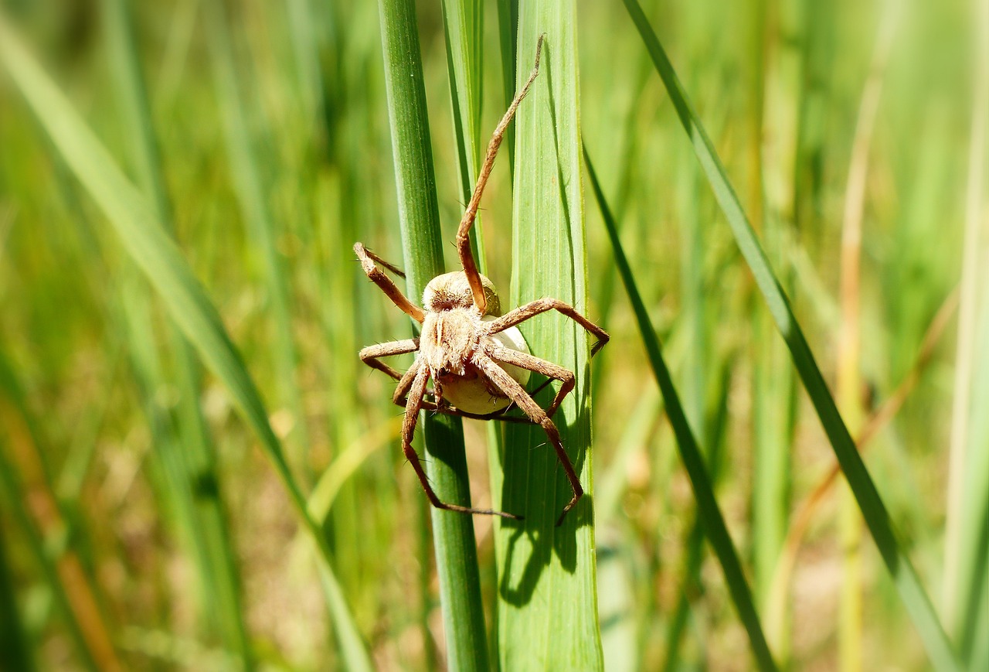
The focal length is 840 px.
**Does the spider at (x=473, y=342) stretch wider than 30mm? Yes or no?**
No.

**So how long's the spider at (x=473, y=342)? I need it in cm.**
3.8cm.

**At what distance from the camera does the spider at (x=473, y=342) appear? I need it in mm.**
68mm.

